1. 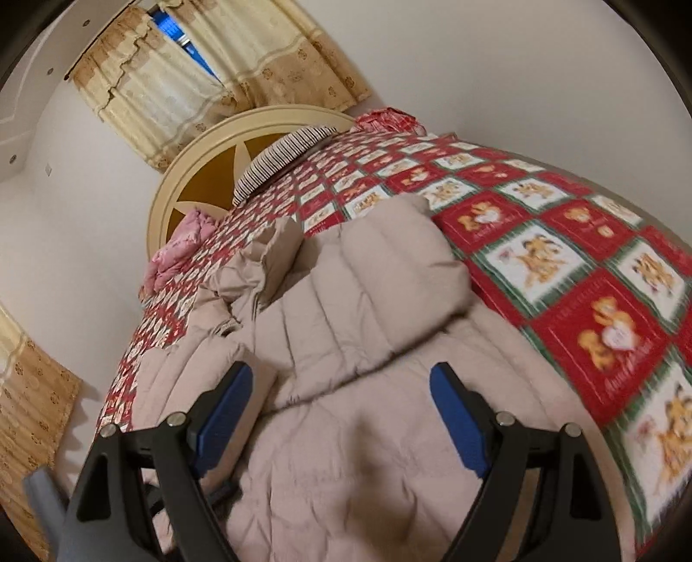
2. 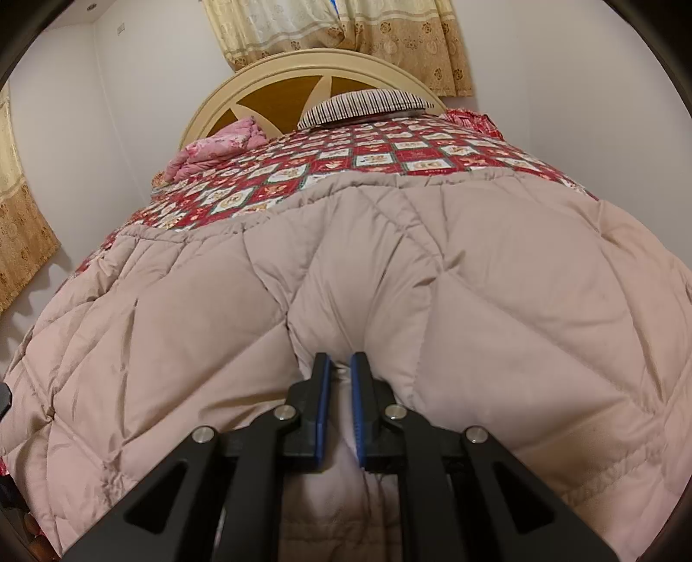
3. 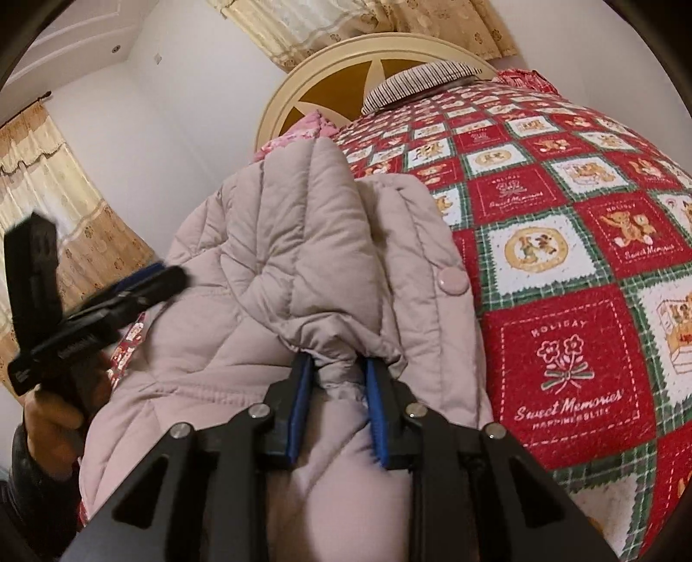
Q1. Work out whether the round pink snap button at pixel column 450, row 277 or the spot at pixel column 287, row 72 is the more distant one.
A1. The spot at pixel column 287, row 72.

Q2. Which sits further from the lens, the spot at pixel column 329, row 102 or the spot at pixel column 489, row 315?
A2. The spot at pixel column 329, row 102.

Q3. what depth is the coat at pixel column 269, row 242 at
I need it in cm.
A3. Approximately 13.2 cm.

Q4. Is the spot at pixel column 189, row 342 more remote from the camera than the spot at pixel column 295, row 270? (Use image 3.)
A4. Yes.

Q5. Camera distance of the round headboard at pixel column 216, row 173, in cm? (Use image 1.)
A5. Approximately 136.2 cm.

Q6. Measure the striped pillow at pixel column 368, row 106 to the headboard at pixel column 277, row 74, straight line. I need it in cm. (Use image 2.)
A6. Approximately 63.2 cm.

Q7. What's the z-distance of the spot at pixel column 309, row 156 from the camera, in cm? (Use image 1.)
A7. Approximately 111.0 cm.

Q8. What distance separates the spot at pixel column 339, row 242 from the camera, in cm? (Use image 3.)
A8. Approximately 11.3 cm.

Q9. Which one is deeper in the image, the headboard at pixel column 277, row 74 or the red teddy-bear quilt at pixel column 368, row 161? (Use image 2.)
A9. The headboard.

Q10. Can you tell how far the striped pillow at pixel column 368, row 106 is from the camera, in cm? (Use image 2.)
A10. Approximately 92.5 cm.

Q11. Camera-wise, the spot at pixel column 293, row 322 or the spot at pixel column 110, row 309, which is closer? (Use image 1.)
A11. The spot at pixel column 293, row 322.

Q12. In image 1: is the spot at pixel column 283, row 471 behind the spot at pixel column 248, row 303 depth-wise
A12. No.

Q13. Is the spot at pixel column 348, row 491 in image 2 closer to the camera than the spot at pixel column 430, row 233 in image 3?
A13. Yes.

